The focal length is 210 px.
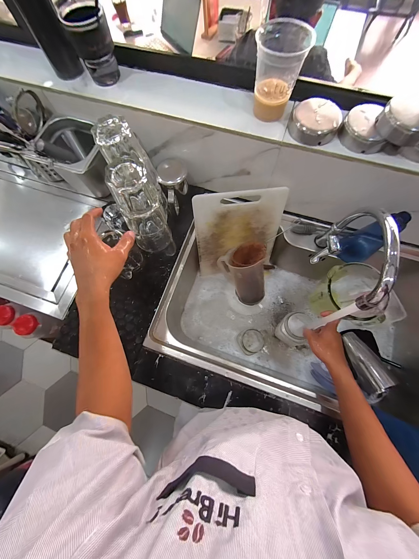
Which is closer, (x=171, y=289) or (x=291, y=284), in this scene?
(x=171, y=289)

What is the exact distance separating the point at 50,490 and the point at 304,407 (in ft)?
1.57

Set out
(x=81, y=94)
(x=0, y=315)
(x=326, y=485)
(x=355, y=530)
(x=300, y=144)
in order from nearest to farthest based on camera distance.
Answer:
(x=355, y=530) → (x=326, y=485) → (x=300, y=144) → (x=81, y=94) → (x=0, y=315)

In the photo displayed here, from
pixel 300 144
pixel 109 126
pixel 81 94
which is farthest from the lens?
pixel 81 94

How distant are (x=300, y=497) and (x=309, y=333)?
0.33 metres

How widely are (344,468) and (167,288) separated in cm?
49.8

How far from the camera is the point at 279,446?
30.3cm

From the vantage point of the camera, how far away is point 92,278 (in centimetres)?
32.4

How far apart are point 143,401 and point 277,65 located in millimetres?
1623

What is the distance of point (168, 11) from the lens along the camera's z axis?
1.20 meters

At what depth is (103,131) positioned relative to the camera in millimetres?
369

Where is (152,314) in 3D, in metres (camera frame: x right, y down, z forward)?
(-0.151, 0.093, 0.549)

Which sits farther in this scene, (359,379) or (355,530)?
(359,379)

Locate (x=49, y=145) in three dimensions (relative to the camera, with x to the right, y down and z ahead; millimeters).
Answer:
(-429, -357, 557)

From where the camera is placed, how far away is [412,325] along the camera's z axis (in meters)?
0.66

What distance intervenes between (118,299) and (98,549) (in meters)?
0.46

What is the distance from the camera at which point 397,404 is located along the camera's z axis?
2.079 ft

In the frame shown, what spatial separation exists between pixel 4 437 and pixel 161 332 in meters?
1.70

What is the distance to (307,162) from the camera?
61.9 cm

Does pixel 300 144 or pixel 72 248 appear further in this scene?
pixel 300 144

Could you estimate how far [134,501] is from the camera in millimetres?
205

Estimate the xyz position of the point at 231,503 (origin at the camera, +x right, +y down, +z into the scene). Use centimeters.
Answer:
(2.1, 22.0, 20.4)

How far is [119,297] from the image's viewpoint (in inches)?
22.25
